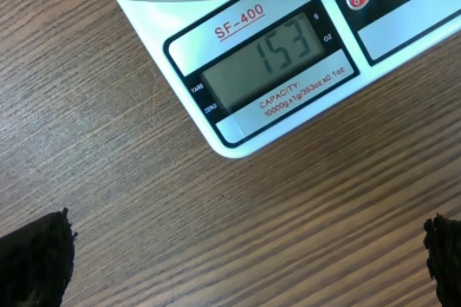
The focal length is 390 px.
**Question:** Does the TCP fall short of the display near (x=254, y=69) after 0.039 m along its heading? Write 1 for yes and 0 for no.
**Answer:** 1

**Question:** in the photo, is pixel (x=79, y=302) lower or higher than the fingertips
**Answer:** lower

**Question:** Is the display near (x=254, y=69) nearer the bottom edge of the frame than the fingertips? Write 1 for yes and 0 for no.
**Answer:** 0

